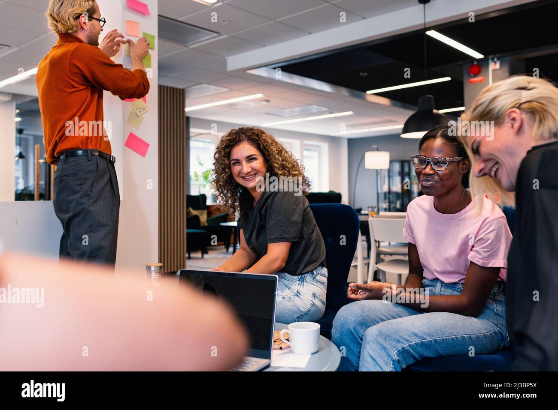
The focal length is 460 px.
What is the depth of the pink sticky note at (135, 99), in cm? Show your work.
Edge pixels: (124, 101), (146, 98)
Physical span ≈ 11.7 cm
Span in pixels = sqrt((146 - 124)^2 + (101 - 98)^2) = 22 px
Distance = focal length * physical span / span in pixels = 460 * 11.7 / 22 = 244.6 cm
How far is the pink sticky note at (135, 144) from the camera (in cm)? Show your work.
Edge pixels: (127, 137), (147, 151)
Physical span ≈ 13.0 cm
Span in pixels = sqrt((147 - 127)^2 + (151 - 137)^2) = 24 px
Distance = focal length * physical span / span in pixels = 460 * 13.0 / 24 = 249.2 cm
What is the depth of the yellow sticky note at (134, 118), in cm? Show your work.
Edge pixels: (141, 114), (135, 128)
Physical span ≈ 8.3 cm
Span in pixels = sqrt((141 - 135)^2 + (128 - 114)^2) = 15 px
Distance = focal length * physical span / span in pixels = 460 * 8.3 / 15 = 254.5 cm
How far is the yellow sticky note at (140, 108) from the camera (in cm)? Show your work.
Edge pixels: (131, 107), (148, 107)
Physical span ≈ 8.9 cm
Span in pixels = 148 - 131 = 17 px
Distance = focal length * physical span / span in pixels = 460 * 8.9 / 17 = 240.8 cm
